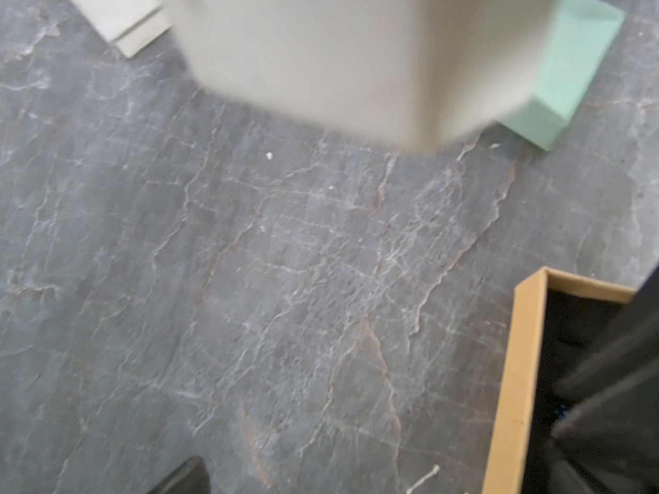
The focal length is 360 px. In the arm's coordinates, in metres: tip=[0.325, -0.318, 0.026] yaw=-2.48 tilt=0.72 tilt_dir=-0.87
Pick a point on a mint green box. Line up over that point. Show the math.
Mint green box: at (587, 21)
Spot straight below the gripper: (384, 448)
Offset right in the image ≈ 0.074 m
Offset up in the image ≈ 0.137 m
Image right, in the arm's axes = (cos(yaw), sin(yaw)) = (cos(-2.48), sin(-2.48)) = (-0.789, -0.614)
Image up, in the arm's axes = (-sin(yaw), cos(yaw)) = (0.614, -0.789)
Move = offset right * image right + offset up * image up = 0.074 * (-0.789, -0.614) + 0.137 * (0.614, -0.789) = (0.026, -0.154) m
New position = tip + move = (0.325, -0.318) + (0.026, -0.154) = (0.351, -0.472) m
Distance to move = sqrt(0.026^2 + (-0.154)^2) = 0.156 m
Lined up already (within 0.02 m)? 0.156 >= 0.02, so no
